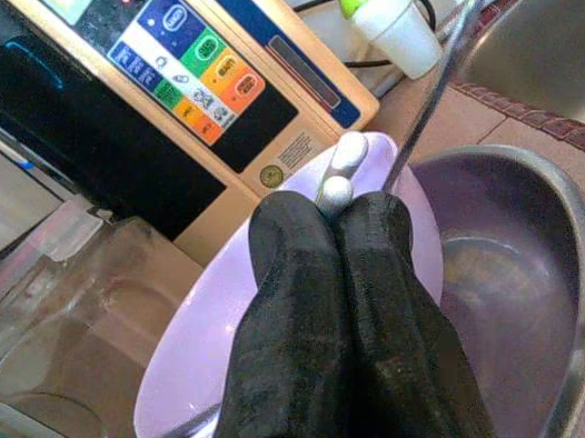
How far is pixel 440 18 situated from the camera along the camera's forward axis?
46.3cm

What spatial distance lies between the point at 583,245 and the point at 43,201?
30.5 centimetres

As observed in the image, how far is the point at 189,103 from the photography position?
0.342 m

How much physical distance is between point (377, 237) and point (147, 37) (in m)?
0.302

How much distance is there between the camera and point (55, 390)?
0.905 feet

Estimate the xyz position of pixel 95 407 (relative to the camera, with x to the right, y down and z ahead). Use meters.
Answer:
(-0.123, 0.117, 0.282)

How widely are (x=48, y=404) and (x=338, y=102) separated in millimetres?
283

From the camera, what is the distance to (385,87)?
437 mm

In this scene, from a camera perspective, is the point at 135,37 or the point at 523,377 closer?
the point at 523,377

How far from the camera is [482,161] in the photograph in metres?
0.175

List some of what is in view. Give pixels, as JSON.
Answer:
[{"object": "pale utensil", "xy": [339, 173]}]

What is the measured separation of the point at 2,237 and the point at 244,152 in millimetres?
174

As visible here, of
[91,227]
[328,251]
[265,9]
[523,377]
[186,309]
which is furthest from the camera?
[265,9]

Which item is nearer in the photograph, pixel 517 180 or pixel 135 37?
pixel 517 180

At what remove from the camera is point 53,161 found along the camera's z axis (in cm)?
36.6

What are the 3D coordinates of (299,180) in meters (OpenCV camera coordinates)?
(0.004, -0.021, 0.243)

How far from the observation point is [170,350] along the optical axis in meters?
0.222

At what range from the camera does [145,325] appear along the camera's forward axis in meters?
0.275
